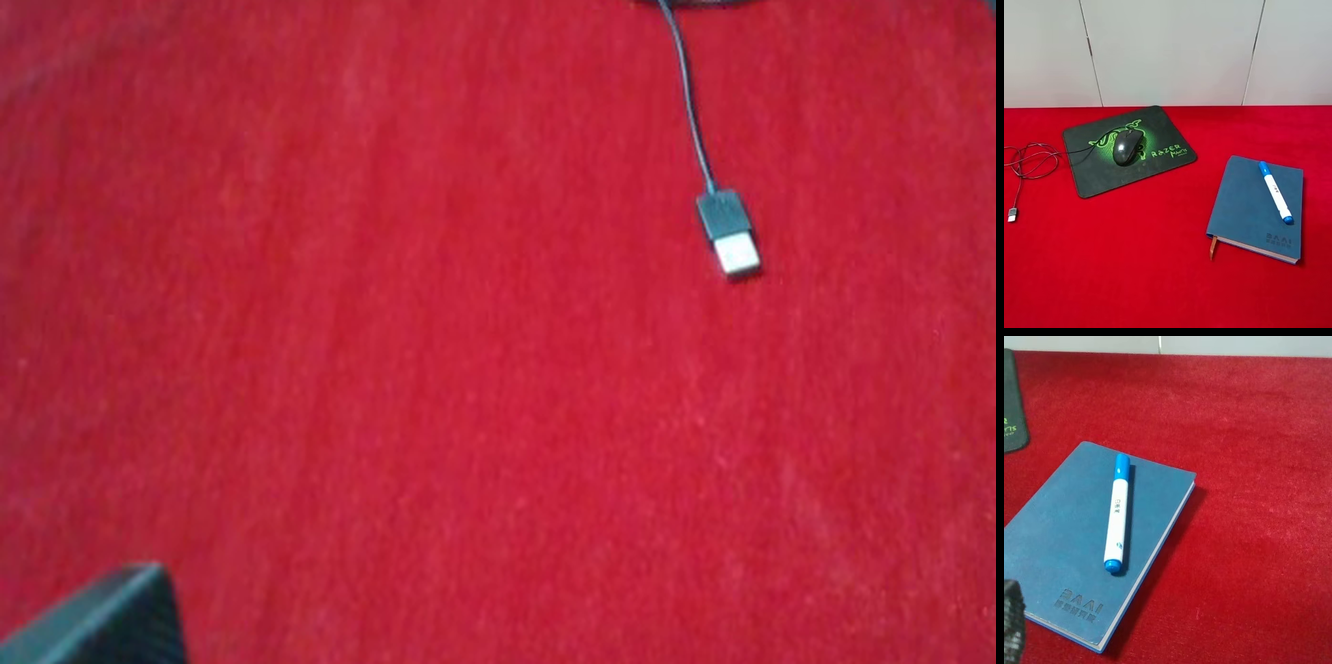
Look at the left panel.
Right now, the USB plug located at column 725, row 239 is 26.0 centimetres from the gripper tips.
